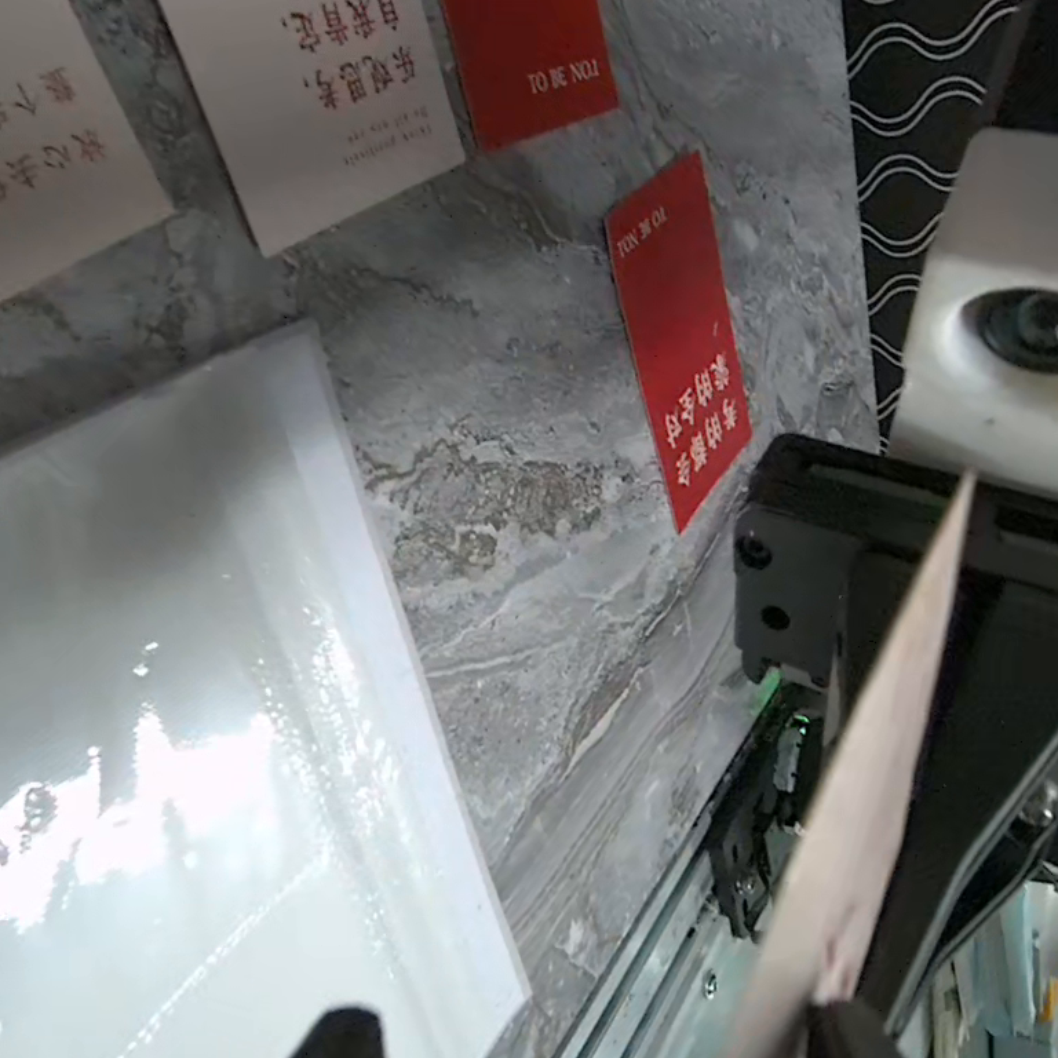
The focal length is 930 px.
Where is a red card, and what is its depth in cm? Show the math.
Pixel: (667, 225)
Opposite edges: (650, 181), (712, 487)
Size in pixels = √((712 - 650)² + (487 - 181)²) = 312 px
Physical size ≈ 13.7 cm
Distance from the camera = focal length × physical size / size in pixels = 930 × 13.7 / 312 = 40.8 cm
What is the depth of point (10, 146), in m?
0.185
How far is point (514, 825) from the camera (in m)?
0.332
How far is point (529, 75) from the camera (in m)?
0.325
